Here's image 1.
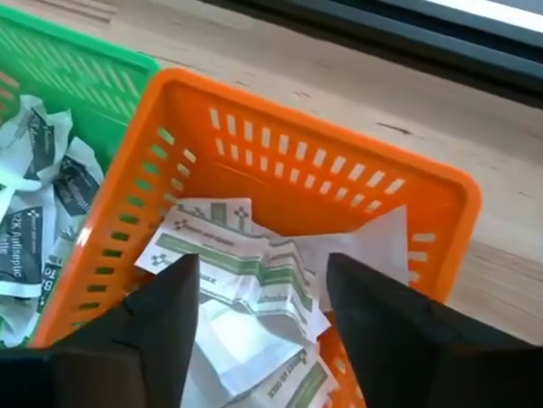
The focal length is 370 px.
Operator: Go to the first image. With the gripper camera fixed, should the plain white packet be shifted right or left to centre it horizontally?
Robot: right
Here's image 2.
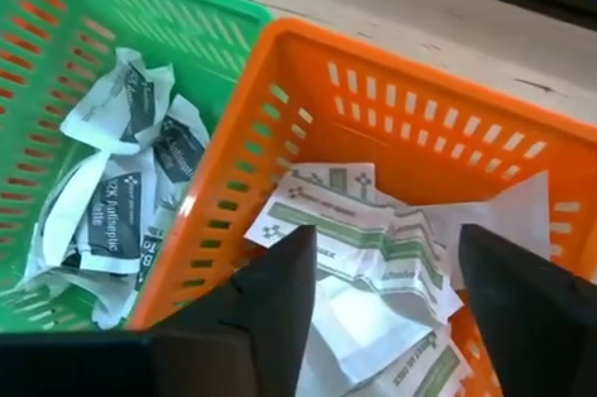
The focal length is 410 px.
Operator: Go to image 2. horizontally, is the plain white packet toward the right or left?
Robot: left
